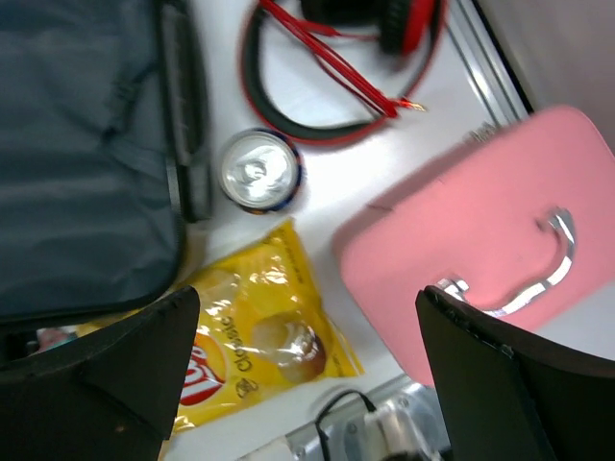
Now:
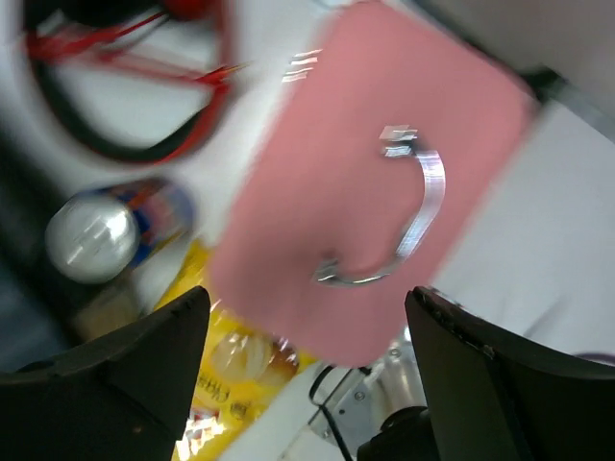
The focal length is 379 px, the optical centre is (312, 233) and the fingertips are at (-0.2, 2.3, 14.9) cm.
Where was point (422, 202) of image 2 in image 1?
[548, 274]
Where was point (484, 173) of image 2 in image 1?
[602, 273]
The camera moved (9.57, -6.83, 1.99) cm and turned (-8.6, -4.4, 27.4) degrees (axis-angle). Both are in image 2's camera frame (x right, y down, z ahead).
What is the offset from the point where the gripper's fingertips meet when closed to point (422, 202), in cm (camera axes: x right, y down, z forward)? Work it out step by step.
In image 1: (548, 274)
Lens distortion: small
Corrected for the turn = (548, 274) rotated by (8.6, 4.4, -27.4) degrees = (572, 91)
Disparity in x = 572 − 422 = 150 px
Pixels from centre = 572 − 312 = 260 px
Depth = (focal length × move right − pixels from centre × move ahead) / disparity = (379 × 9.57 − 260 × 1.99) / 150 = (3627.03 − 517.4) / 150 = 3109.63 / 150 = 20.7 cm
Right of the camera = (x − centre x) × depth / focal length = (422 − 312) × 20.7 / 379 = 6.0 cm
Down from the camera = (y − centre y) × depth / focal length = (202 − 233) × 20.7 / 379 = -1.7 cm
Offset = (right, down, depth) − fingertips = (6.0, -1.7, 20.7) − (-0.2, 2.3, 14.9) = (6.2, -4.0, 5.8) cm
Is that point where the fingertips would close? no
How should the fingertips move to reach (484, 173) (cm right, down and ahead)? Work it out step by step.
In image 1: (602, 273)
Lens distortion: small
Corrected for the turn = (602, 273) rotated by (8.6, 4.4, -27.4) degrees = (628, 61)
Disparity in x = 628 − 484 = 144 px
Pixels from centre = 628 − 312 = 316 px
Depth = (focal length × move right − pixels from centre × move ahead) / disparity = (379 × 9.57 − 316 × 1.99) / 144 = (3627.03 − 628.84) / 144 = 2998.19 / 144 = 20.8 cm
Right of the camera = (x − centre x) × depth / focal length = (484 − 312) × 20.8 / 379 = 9.4 cm
Down from the camera = (y − centre y) × depth / focal length = (173 − 233) × 20.8 / 379 = -3.3 cm
Offset = (right, down, depth) − fingertips = (9.4, -3.3, 20.8) − (-0.2, 2.3, 14.9) = (9.6, -5.6, 5.9) cm
Is that point where the fingertips would close? no
